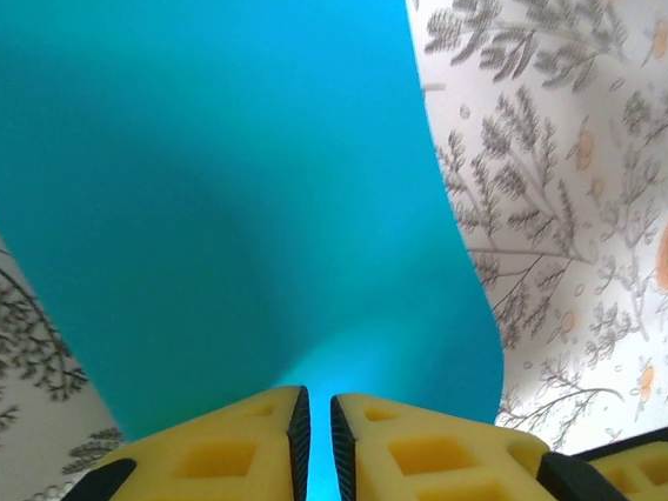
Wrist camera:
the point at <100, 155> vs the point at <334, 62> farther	The point at <334, 62>
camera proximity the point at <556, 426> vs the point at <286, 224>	The point at <286, 224>
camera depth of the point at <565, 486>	5.7 centimeters
